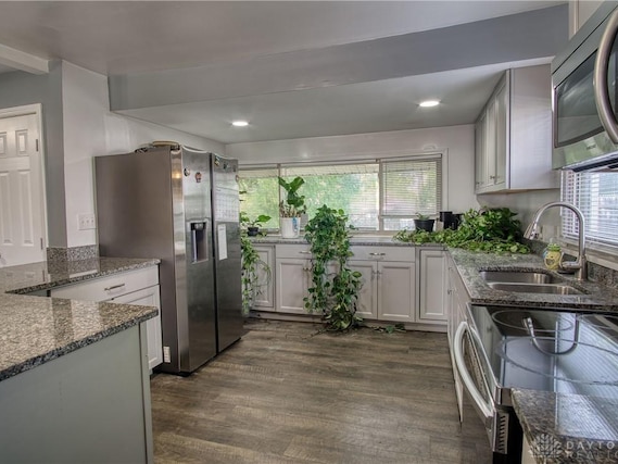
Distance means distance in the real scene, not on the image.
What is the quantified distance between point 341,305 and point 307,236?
80cm

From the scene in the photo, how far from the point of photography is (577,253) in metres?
2.06

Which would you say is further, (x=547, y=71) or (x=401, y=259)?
(x=401, y=259)

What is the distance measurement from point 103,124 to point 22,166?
663 millimetres

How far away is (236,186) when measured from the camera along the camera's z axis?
3.44 meters

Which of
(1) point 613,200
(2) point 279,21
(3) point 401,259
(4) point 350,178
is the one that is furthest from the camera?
(4) point 350,178

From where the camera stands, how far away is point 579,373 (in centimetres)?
80

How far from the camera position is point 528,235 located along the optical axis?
175 centimetres

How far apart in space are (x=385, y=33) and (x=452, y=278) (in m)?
1.75

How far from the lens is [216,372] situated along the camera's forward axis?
9.37 ft

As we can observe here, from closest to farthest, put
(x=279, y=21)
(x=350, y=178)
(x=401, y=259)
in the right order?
(x=279, y=21), (x=401, y=259), (x=350, y=178)

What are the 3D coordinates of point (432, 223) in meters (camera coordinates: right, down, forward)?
(1.31, -0.09, 3.96)

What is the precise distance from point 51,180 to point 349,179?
3.01 metres

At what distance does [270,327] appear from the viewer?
3.93 metres

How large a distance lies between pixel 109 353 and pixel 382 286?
293cm

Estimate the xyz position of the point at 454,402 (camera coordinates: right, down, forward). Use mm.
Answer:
(927, 1087, 2382)

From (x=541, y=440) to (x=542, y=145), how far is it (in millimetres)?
2312

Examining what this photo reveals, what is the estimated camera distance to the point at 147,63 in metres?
2.75

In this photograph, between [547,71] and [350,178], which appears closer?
[547,71]

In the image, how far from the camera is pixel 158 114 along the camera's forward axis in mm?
3269

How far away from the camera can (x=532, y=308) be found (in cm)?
144

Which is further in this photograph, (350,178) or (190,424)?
(350,178)

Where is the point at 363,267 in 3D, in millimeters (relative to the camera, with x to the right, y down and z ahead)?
(558, 369, 3834)
